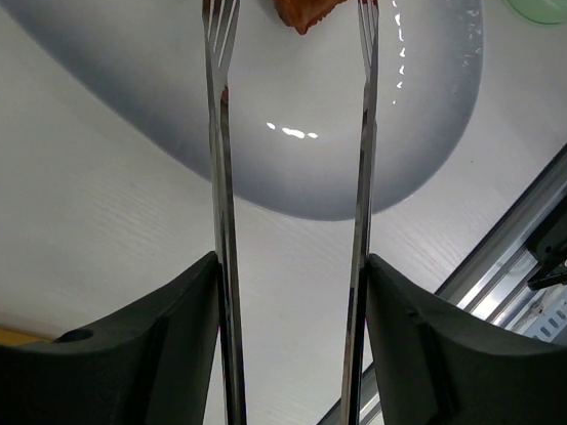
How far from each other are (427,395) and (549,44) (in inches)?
11.49

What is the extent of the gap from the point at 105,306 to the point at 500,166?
0.961ft

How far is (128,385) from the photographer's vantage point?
0.211 feet

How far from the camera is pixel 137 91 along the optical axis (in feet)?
0.659

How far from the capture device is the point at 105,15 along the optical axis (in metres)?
0.192

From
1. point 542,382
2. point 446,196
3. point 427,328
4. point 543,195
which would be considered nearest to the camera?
point 542,382

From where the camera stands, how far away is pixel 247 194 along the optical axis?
0.220 metres

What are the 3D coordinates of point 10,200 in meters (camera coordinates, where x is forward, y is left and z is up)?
(0.219, 0.146, 0.007)

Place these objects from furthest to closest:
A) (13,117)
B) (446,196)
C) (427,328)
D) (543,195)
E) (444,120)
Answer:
(543,195) > (446,196) > (444,120) > (13,117) > (427,328)

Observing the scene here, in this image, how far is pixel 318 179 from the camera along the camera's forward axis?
0.795 ft

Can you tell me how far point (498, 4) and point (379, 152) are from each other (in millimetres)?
124

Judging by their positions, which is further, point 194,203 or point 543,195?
point 543,195

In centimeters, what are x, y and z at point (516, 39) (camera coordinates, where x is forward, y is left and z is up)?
(26.0, -15.7, 11.7)

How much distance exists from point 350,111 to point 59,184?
0.170m

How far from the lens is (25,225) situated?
0.225 m

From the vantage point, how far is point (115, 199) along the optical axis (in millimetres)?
232

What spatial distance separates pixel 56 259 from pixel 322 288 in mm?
170

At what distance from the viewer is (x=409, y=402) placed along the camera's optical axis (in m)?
0.086

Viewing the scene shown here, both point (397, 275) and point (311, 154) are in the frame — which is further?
point (311, 154)

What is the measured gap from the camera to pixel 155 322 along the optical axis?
0.083 m

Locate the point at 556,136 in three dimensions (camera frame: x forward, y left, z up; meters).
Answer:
(0.296, -0.210, 0.058)

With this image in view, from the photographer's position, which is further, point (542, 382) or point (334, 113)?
point (334, 113)

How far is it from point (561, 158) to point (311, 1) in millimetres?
247
